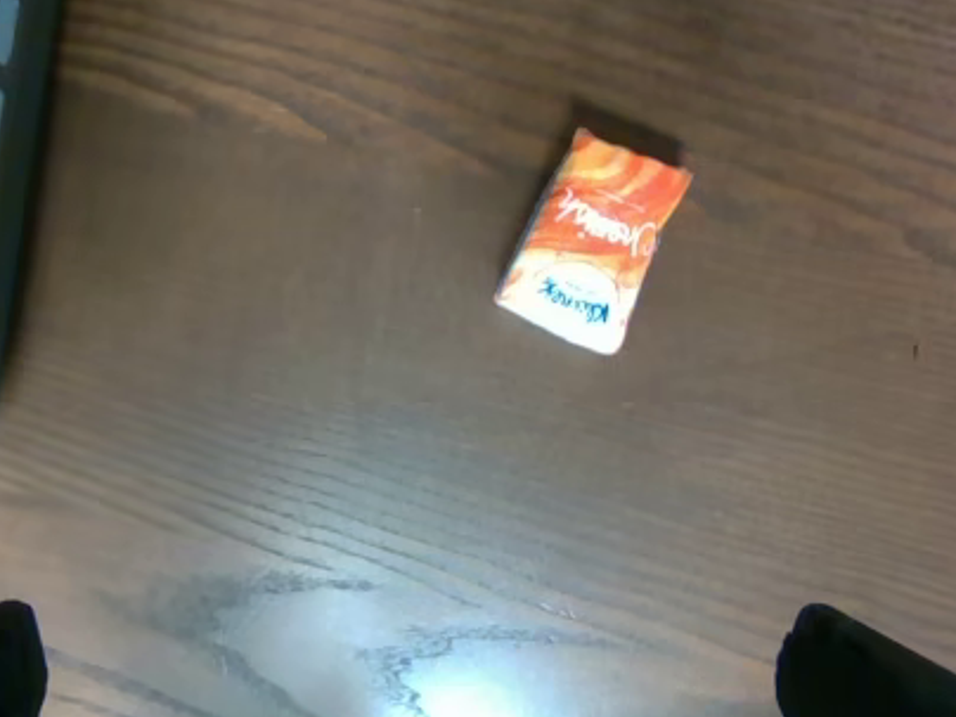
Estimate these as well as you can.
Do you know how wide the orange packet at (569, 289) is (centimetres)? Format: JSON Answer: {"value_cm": 4.5}
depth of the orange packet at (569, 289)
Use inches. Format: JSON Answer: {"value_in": 11.4}
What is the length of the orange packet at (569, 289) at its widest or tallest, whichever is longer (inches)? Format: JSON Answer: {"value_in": 2.8}
